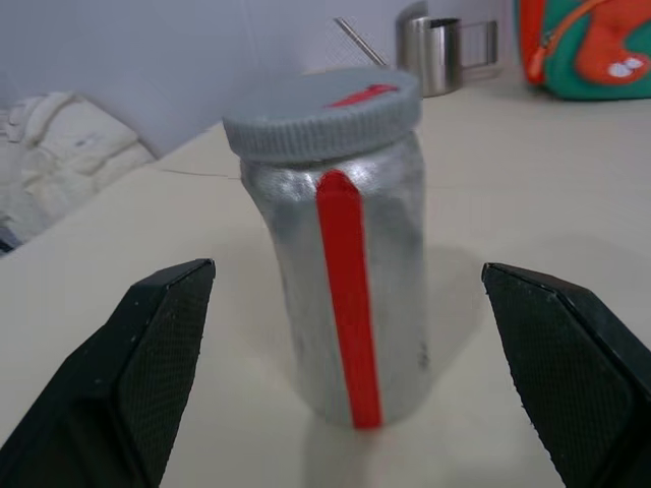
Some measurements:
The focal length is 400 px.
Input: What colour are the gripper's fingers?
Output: Black
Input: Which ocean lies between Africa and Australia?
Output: The Indian Ocean lies between Africa and Australia.
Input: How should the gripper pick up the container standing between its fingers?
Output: Close the fingers evenly around the sides of its body and lift it straight up, keeping it upright.
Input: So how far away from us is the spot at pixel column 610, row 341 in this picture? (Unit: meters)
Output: 0.063
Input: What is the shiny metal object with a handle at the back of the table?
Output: A metal mug
